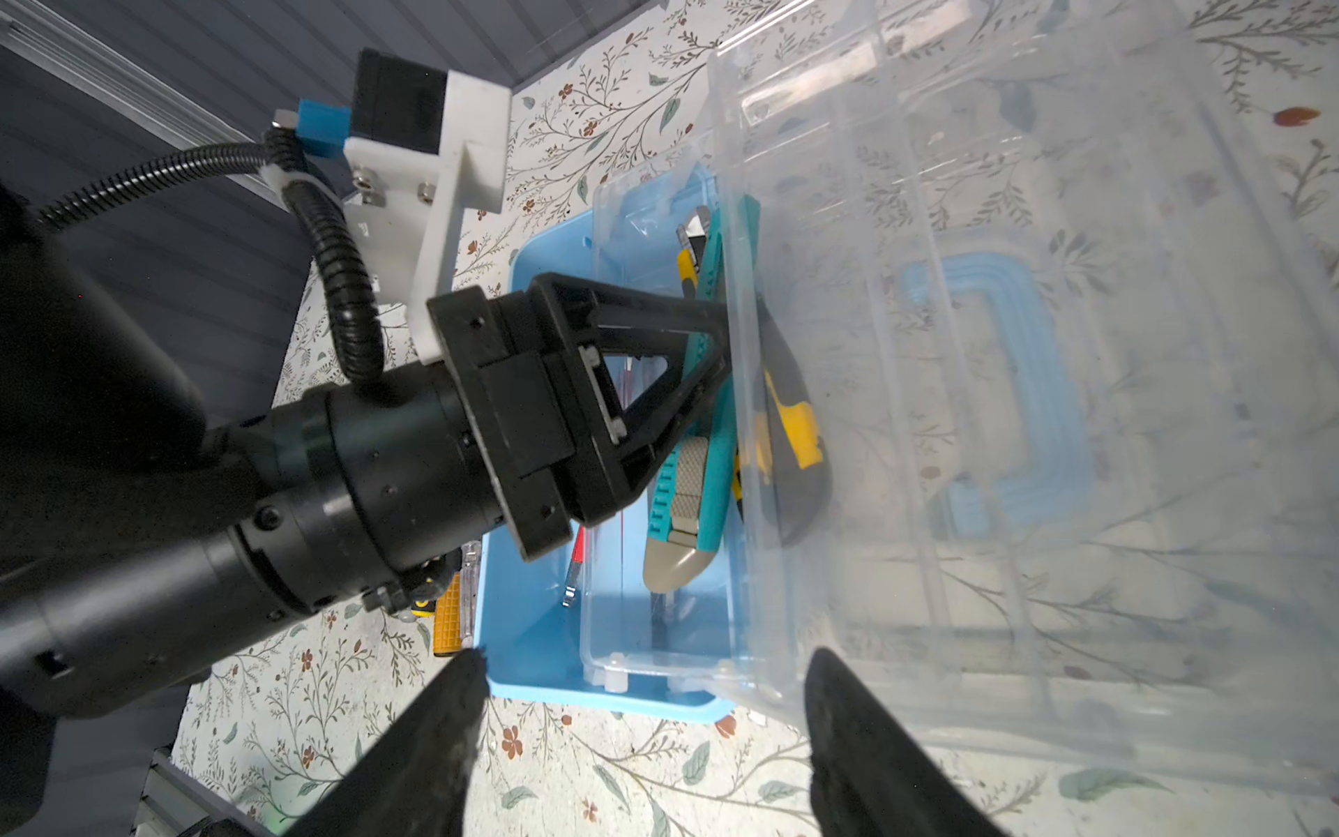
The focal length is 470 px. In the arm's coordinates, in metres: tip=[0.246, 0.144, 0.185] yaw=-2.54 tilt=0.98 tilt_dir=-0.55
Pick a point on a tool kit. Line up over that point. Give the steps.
Tool kit: pixel (535, 637)
Where the gripper would land: (823, 638)
Offset right in the picture: about -0.163 m
Offset up in the picture: about -0.001 m
Picture right, in the arm's axes = (cos(yaw), sin(yaw)) = (cos(-2.54), sin(-2.54)) = (-0.824, -0.566)
Picture up, in the arm's axes = (-sin(yaw), cos(yaw)) = (0.566, -0.824)
Move = offset right * picture right + offset up * picture up = -0.163 * (-0.824, -0.566) + (-0.001) * (0.566, -0.824) = (0.134, 0.093) m
New position = tip + move = (0.246, 0.144) + (0.134, 0.093) = (0.380, 0.237) m
Length of the move = sqrt(0.134^2 + 0.093^2) = 0.163 m
Lined up before the move (within 0.02 m)? 0.163 >= 0.02, so no
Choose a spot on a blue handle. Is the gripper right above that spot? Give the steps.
Blue handle: pixel (1043, 391)
Where the gripper would land: (823, 638)
Offset right in the picture: about 0.113 m
Offset up in the picture: about 0.098 m
Picture right, in the arm's axes = (cos(yaw), sin(yaw)) = (cos(-2.54), sin(-2.54)) = (-0.824, -0.566)
Picture up, in the arm's axes = (-sin(yaw), cos(yaw)) = (0.566, -0.824)
Move = offset right * picture right + offset up * picture up = 0.113 * (-0.824, -0.566) + 0.098 * (0.566, -0.824) = (-0.038, -0.145) m
New position = tip + move = (0.246, 0.144) + (-0.038, -0.145) = (0.208, -0.001) m
Length of the move = sqrt((-0.038)^2 + (-0.145)^2) = 0.150 m
Lined up (within 0.02 m)? 0.150 >= 0.02, so no
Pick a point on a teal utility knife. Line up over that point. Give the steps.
Teal utility knife: pixel (717, 448)
Where the gripper would land: (823, 638)
Offset right in the picture: about -0.012 m
Offset up in the picture: about 0.069 m
Picture right, in the arm's axes = (cos(yaw), sin(yaw)) = (cos(-2.54), sin(-2.54)) = (-0.824, -0.566)
Picture up, in the arm's axes = (-sin(yaw), cos(yaw)) = (0.566, -0.824)
Move = offset right * picture right + offset up * picture up = -0.012 * (-0.824, -0.566) + 0.069 * (0.566, -0.824) = (0.049, -0.050) m
New position = tip + move = (0.246, 0.144) + (0.049, -0.050) = (0.295, 0.094) m
Length of the move = sqrt(0.049^2 + (-0.050)^2) = 0.070 m
Lined up before the move (within 0.02 m)? 0.070 >= 0.02, so no
